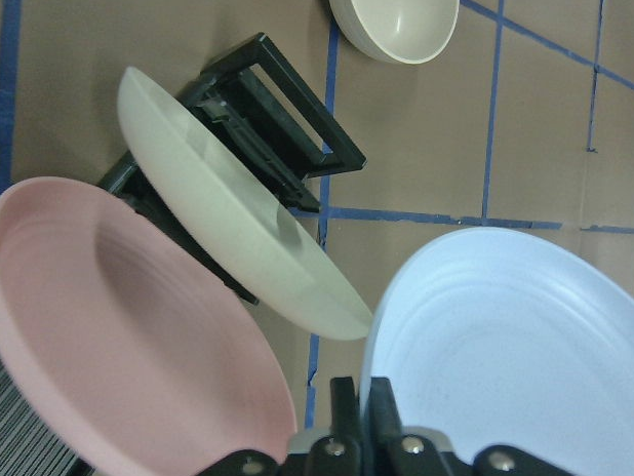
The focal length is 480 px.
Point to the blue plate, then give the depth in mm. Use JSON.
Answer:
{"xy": [505, 350], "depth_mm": 205}

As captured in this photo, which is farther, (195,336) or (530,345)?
(195,336)

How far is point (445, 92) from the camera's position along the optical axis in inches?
20.23

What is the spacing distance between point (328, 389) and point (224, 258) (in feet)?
0.934

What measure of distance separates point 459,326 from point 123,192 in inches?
8.85

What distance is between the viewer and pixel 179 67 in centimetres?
34.4

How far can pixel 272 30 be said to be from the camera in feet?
1.263

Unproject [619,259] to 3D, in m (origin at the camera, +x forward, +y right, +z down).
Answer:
(0.803, 0.514, 0.036)

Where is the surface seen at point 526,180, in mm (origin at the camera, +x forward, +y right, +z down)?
(618, 274, -76)

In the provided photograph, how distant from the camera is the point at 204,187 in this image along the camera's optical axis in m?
0.193

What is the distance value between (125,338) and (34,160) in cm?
13.2

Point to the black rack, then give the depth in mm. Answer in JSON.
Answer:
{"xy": [289, 134], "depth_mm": 346}

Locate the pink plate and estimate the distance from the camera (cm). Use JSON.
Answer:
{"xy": [114, 328], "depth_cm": 24.9}

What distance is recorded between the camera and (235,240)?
19.8 centimetres

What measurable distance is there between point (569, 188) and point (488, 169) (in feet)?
0.652

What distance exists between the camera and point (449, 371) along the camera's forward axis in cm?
19.4

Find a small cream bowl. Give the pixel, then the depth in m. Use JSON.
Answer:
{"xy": [397, 20], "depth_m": 0.449}

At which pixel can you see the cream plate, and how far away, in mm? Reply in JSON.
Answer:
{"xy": [228, 246], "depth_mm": 200}

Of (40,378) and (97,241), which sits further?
(97,241)

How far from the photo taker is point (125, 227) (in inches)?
11.11

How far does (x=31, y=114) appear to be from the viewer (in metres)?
0.293
